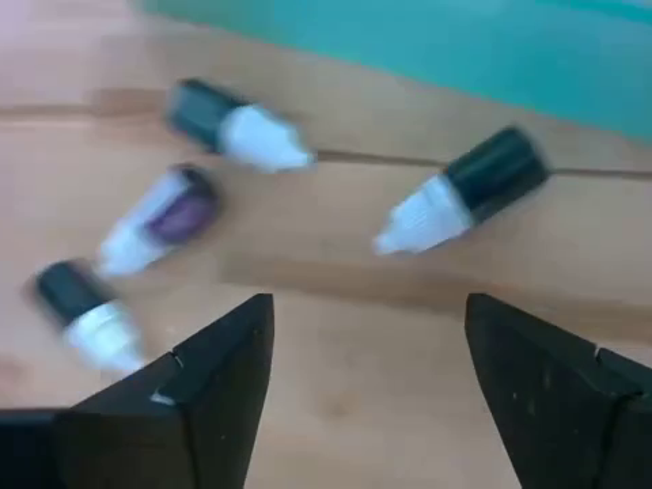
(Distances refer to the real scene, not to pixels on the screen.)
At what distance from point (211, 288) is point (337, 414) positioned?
60mm

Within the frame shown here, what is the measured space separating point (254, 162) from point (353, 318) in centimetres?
5.8

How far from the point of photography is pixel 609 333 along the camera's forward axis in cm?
11.7

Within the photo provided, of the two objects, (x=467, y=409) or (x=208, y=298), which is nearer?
(x=467, y=409)

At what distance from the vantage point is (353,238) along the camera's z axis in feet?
0.46

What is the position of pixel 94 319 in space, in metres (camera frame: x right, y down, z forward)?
(-0.079, 0.026, 0.152)

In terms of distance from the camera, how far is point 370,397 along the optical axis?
137 millimetres

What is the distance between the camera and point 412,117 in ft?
0.44

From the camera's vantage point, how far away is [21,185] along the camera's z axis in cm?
18.3

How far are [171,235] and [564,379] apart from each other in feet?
0.39

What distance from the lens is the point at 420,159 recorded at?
0.13 meters

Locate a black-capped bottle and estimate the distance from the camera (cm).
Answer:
(465, 189), 11.7 cm

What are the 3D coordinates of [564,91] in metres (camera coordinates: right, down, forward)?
(0.067, -0.043, 0.121)

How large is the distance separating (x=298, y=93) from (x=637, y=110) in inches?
3.88

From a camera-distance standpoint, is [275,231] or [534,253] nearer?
[534,253]

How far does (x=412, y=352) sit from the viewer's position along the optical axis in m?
0.13

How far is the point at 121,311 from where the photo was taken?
0.17m

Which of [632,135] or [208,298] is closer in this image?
[632,135]
